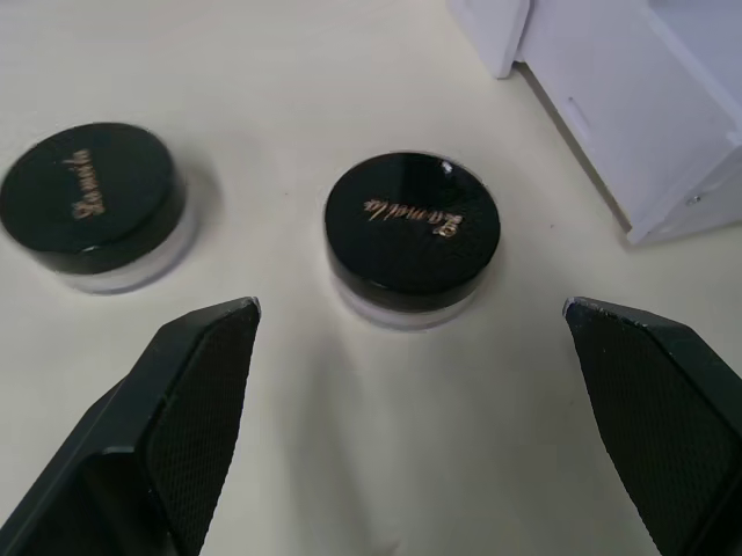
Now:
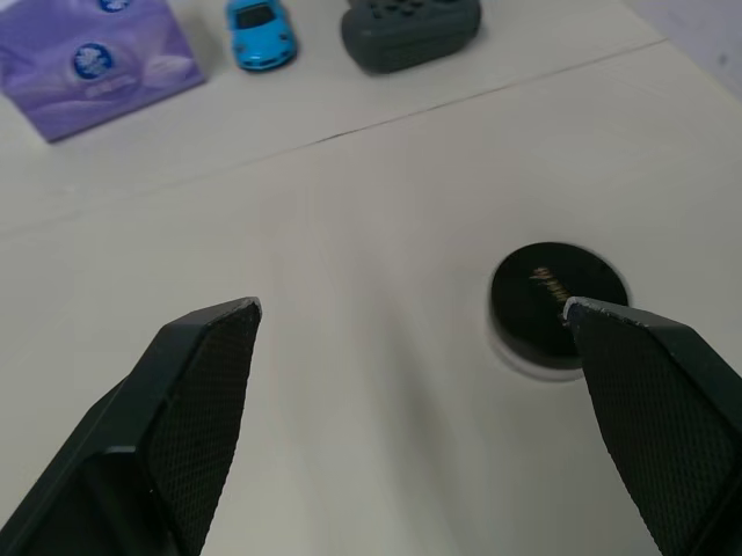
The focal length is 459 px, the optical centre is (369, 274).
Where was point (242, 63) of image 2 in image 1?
out of view
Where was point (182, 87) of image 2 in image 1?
out of view
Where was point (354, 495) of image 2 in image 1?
out of view
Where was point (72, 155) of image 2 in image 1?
out of view
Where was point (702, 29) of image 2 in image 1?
out of view
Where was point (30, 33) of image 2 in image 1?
out of view
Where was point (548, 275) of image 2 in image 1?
[88, 172]
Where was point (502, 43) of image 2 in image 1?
out of view
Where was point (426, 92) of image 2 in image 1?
out of view
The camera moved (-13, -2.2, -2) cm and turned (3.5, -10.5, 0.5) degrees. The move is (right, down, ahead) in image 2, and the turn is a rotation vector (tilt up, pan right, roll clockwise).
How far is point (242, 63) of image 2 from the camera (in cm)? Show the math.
Same point in image 1: out of view, so can't triangulate
Estimated depth ≈ 33.6 cm
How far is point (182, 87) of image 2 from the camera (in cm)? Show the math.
Same point in image 1: out of view, so can't triangulate
Estimated depth ≈ 33.4 cm
